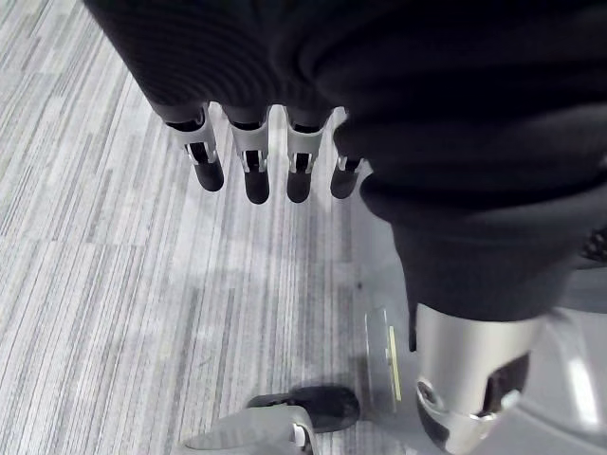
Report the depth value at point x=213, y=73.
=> ~7.2cm
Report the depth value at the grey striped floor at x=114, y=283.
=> ~55.8cm
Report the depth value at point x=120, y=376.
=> ~50.0cm
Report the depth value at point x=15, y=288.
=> ~54.6cm
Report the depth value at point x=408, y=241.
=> ~6.5cm
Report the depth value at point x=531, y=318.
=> ~6.2cm
